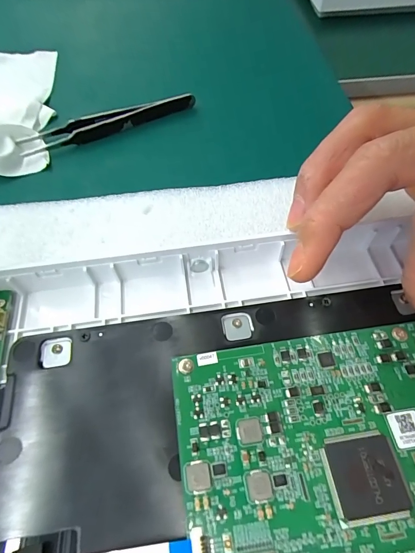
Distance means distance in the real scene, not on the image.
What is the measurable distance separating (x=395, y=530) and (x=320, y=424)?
32 millimetres

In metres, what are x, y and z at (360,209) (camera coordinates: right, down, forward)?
(0.053, -0.023, 0.116)

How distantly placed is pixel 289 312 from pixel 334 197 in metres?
0.047

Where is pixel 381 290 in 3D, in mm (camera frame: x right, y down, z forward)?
(71, 6, 138)

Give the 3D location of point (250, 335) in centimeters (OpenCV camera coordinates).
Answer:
(1.7, 2.3, 13.2)

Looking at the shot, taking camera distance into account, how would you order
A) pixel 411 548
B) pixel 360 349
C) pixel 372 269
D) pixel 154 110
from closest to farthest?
1. pixel 411 548
2. pixel 360 349
3. pixel 372 269
4. pixel 154 110

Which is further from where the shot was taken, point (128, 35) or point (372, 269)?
point (128, 35)

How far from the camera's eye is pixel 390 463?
102 millimetres

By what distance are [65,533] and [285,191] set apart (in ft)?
0.550

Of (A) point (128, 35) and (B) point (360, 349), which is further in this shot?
(A) point (128, 35)

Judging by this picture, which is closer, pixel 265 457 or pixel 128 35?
pixel 265 457

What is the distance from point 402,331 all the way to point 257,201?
9.1cm

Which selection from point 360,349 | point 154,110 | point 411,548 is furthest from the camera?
point 154,110

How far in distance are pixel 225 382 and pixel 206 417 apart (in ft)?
0.042

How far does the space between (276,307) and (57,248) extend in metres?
0.107

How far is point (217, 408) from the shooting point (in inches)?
4.42

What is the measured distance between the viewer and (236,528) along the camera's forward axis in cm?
9.6

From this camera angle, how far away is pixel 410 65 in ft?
1.452

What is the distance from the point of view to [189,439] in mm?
108

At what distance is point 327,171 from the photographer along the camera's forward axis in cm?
12.9

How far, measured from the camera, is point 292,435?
108 millimetres

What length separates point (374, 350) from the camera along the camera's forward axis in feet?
0.399

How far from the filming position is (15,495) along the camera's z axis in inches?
4.08
